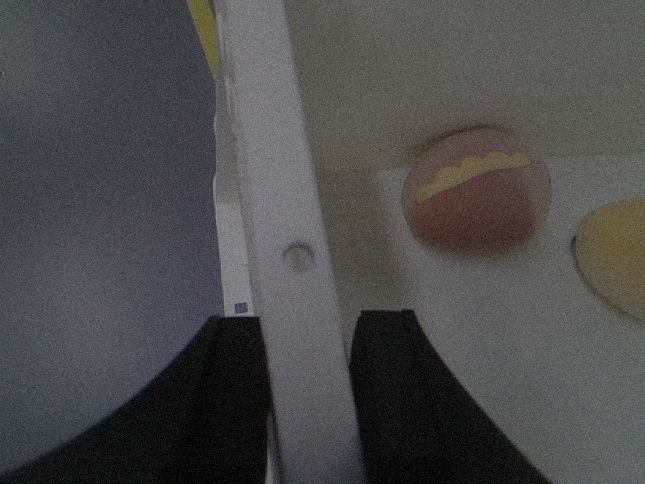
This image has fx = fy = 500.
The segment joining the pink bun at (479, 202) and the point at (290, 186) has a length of 22.3 cm.
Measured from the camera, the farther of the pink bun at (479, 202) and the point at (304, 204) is the pink bun at (479, 202).
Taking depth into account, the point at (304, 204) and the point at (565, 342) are 29.1 cm apart.
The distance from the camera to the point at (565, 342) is 32.5 cm.
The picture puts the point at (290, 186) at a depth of 10.2 cm.
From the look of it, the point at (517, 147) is 30.1 cm from the camera.
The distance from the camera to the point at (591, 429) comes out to 30.6 cm.
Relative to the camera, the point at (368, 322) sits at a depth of 9.8 cm.
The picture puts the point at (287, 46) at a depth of 11.4 cm.
